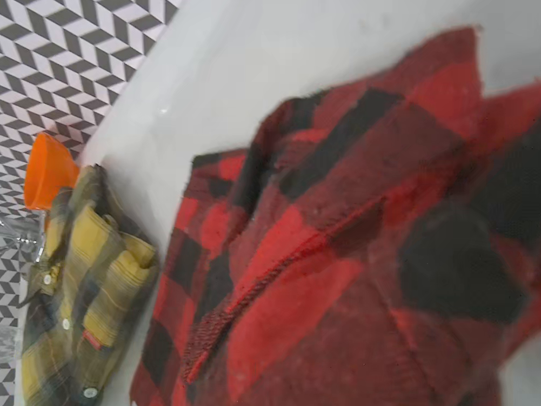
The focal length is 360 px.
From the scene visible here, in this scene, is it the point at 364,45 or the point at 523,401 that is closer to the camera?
the point at 523,401

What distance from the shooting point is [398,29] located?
230mm

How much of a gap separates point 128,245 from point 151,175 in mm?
68

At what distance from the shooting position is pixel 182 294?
26.3cm

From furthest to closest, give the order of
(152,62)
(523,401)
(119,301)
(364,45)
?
(152,62)
(119,301)
(364,45)
(523,401)

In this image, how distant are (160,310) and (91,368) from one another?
116mm

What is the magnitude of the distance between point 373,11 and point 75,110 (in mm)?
400

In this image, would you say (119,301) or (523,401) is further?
(119,301)

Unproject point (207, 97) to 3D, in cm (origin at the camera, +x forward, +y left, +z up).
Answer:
(31.6, 5.5, 8.2)

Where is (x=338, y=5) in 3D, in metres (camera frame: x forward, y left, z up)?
(0.257, -0.037, 0.111)

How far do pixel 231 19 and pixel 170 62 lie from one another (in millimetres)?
79

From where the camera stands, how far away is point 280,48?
0.28m

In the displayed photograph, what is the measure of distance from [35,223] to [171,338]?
0.60 meters

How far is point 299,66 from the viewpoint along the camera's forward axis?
0.869 feet

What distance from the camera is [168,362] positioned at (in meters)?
0.26

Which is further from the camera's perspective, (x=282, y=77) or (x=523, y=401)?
(x=282, y=77)

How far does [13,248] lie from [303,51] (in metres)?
0.74

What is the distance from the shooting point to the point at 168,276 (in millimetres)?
275

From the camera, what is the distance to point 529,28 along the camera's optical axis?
0.639ft

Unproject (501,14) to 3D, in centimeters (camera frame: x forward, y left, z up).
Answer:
(20.3, -9.7, 7.5)

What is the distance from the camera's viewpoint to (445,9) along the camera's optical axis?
21.8 cm

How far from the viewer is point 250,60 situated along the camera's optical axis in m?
0.29

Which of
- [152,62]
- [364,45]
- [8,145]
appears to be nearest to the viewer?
[364,45]
